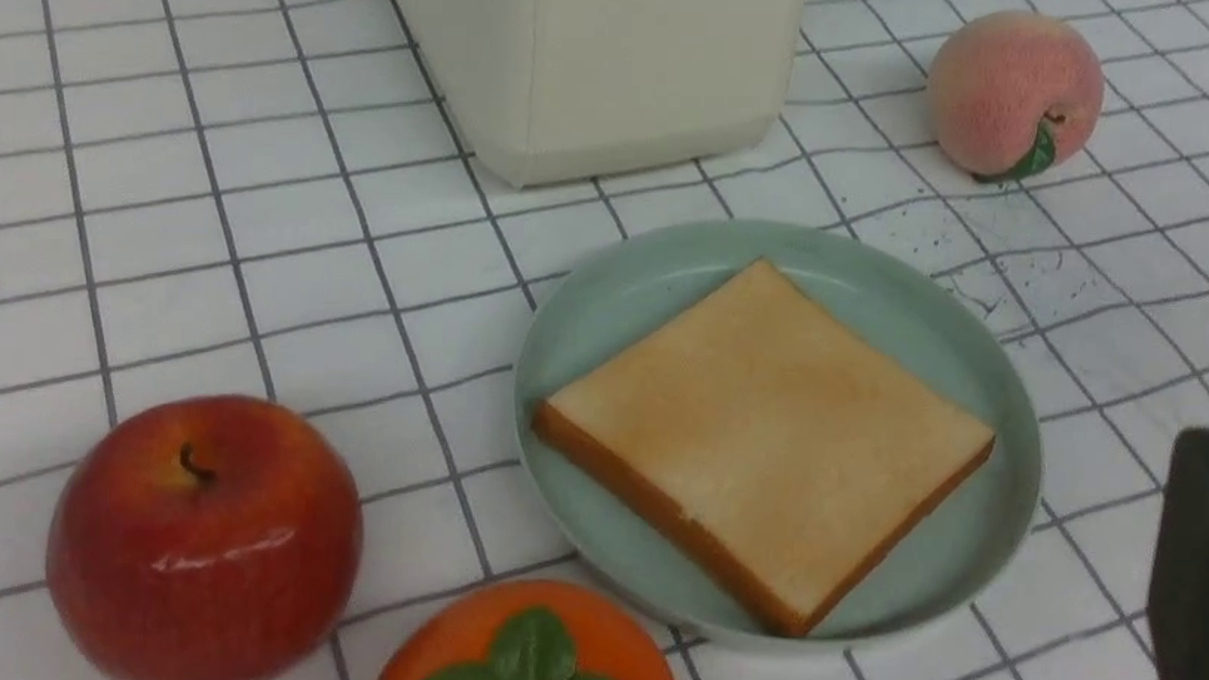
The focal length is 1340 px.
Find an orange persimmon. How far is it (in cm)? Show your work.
Position in the image: (545, 607)
Edges: (407, 640), (652, 640)
Span in pixels = 652 - 407 = 245 px
Real span ≈ 6.3 cm
Depth = focal length × real span / span in pixels = 1340 × 6.3 / 245 = 34.5 cm
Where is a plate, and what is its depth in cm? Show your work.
Position in the image: (658, 269)
Edges: (517, 436), (1037, 436)
Span in pixels = 1037 - 517 = 520 px
Real span ≈ 18.2 cm
Depth = focal length × real span / span in pixels = 1340 × 18.2 / 520 = 46.9 cm
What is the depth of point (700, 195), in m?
0.571
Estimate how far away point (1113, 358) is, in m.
0.543
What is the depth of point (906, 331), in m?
0.527
